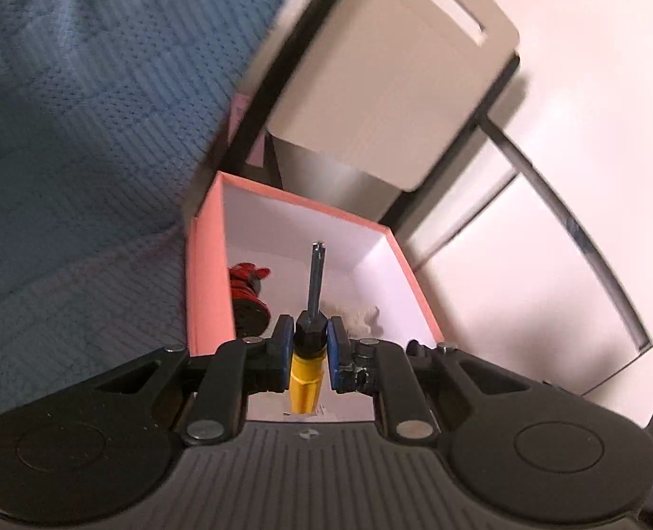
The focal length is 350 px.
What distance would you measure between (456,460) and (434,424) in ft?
0.04

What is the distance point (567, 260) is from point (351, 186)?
565mm

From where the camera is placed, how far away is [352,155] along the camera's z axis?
1.551ft

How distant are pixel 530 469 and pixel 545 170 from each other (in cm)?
54.8

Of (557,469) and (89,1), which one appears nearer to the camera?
(557,469)

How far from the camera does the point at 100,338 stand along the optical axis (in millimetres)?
297

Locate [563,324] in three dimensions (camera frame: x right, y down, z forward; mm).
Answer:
(336, 89, 415)

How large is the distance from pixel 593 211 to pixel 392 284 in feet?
1.08

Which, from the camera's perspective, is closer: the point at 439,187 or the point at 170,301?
the point at 170,301

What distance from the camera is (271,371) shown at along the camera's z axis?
0.10 metres

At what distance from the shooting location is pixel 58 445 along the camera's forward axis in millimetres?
45

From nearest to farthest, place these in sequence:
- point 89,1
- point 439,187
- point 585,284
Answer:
point 89,1
point 585,284
point 439,187

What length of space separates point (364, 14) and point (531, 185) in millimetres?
349

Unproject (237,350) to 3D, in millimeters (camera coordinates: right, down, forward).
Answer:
(-25, 25, 96)

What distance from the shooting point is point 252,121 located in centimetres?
38.8

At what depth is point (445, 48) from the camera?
0.39 metres

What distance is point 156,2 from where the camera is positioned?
24.9 centimetres

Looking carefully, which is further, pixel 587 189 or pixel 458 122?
pixel 458 122

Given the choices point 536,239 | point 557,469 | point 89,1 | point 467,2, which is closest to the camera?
point 557,469

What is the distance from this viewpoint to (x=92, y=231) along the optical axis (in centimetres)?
36.7

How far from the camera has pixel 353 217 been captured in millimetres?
525

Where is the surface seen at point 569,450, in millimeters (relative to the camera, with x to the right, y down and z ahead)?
(46, 36, 48)

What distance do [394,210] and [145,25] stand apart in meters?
0.47
